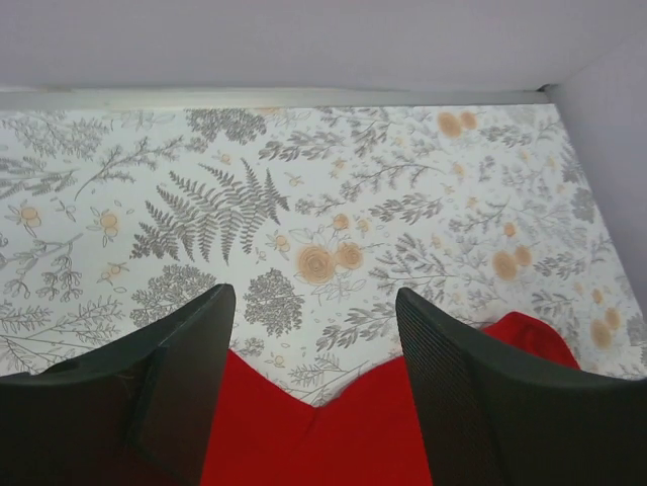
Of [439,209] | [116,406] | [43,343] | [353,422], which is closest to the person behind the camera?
[116,406]

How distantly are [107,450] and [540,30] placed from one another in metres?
0.607

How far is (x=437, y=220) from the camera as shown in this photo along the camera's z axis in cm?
48.1

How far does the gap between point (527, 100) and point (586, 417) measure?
0.710m

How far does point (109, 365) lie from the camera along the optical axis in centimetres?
7.5

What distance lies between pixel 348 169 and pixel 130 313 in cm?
26.9

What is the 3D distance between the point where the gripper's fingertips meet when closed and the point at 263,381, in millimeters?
223

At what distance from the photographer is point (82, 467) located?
6.0cm

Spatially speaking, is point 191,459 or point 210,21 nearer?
point 191,459

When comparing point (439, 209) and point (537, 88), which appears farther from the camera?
point (537, 88)

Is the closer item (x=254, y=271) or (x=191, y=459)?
(x=191, y=459)

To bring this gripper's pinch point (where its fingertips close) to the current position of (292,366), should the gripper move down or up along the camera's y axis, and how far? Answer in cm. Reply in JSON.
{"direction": "down", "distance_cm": 9.2}

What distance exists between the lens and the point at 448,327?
3.94 inches

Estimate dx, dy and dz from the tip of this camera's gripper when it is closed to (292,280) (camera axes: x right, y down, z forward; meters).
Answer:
(-0.021, 0.015, 0.238)

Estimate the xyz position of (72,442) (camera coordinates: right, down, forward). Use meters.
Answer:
(-0.035, 0.028, 0.056)

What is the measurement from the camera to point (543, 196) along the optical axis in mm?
572

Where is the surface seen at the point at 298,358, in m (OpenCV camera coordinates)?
(-0.016, 0.104, 0.368)

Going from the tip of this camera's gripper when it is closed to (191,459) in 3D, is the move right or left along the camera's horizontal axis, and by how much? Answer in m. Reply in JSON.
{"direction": "left", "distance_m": 0.031}

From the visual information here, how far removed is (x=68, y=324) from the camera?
0.306 meters

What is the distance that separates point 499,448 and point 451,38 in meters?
0.491

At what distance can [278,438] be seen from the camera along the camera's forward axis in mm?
335

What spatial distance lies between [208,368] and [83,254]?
26.1 cm

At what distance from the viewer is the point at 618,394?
0.135ft

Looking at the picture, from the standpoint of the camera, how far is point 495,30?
46.0cm

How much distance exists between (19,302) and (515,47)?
607 mm

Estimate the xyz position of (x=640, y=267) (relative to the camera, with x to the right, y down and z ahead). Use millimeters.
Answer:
(501, 32, 603)

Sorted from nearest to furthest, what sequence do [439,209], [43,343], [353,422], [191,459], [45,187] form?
[191,459] → [43,343] → [45,187] → [353,422] → [439,209]
